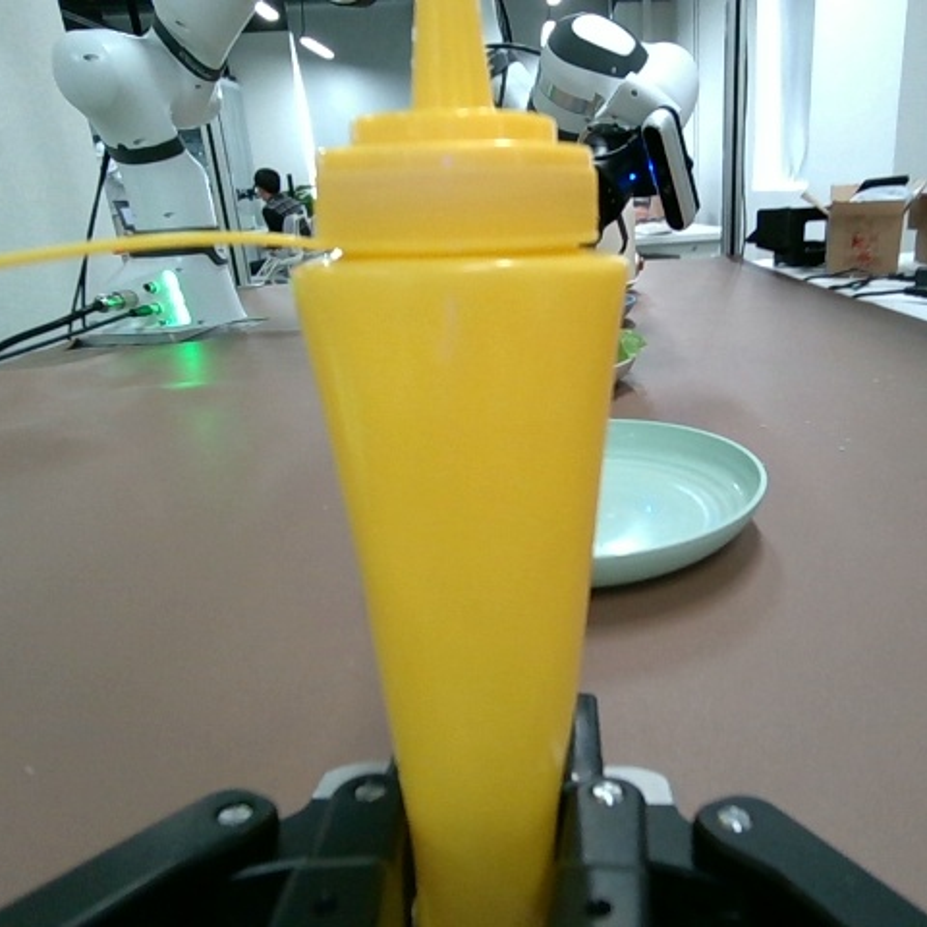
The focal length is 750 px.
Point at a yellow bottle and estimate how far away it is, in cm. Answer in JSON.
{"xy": [464, 317], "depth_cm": 7.4}
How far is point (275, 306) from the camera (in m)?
1.317
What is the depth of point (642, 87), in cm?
69.3
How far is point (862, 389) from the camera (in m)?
0.626
